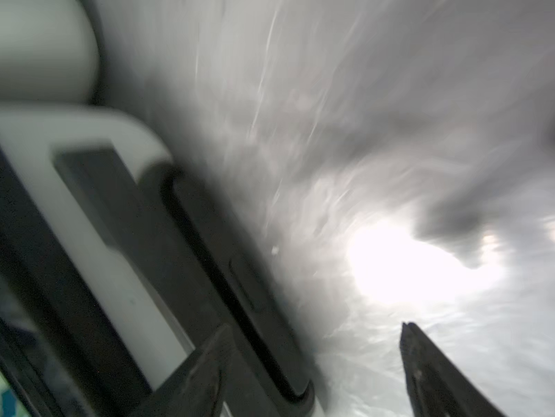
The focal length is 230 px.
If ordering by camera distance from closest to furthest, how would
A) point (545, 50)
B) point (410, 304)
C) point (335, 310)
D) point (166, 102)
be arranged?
point (545, 50)
point (410, 304)
point (335, 310)
point (166, 102)

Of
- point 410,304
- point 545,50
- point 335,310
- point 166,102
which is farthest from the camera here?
point 166,102

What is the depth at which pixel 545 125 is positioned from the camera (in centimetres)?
7.5

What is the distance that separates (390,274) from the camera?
130mm

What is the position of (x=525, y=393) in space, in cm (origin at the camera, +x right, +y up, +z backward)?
(13.1, -9.3, -10.7)

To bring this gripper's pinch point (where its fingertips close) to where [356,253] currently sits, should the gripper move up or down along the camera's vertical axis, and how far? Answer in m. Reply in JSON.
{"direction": "up", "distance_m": 0.022}

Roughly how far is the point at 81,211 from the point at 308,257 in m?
0.124

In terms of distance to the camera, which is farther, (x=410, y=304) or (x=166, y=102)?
(x=166, y=102)

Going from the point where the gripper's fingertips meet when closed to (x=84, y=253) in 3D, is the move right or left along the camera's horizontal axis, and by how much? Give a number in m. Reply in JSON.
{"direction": "left", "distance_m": 0.104}

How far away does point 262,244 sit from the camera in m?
0.182

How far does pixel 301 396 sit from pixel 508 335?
0.137 m

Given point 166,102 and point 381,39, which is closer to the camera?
point 381,39

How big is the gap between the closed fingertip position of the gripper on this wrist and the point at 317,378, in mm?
131

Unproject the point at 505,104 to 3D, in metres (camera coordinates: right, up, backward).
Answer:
(0.092, 0.039, -0.080)

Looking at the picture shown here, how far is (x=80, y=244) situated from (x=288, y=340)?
141 millimetres

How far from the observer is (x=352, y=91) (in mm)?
113

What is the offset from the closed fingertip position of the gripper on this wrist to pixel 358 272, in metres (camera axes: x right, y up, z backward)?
(0.038, 0.010, -0.048)

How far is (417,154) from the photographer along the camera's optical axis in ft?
0.342

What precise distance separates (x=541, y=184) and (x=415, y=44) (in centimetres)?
7.7

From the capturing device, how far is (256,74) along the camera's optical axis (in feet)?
0.465

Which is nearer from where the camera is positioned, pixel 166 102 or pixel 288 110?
pixel 288 110

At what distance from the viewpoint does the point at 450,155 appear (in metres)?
0.096

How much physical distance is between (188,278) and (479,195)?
15.8 centimetres

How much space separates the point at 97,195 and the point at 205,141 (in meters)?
0.075

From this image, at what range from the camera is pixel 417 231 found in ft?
0.375

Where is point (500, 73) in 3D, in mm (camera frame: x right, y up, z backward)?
(88, 50, -79)

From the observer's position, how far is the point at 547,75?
0.071 metres
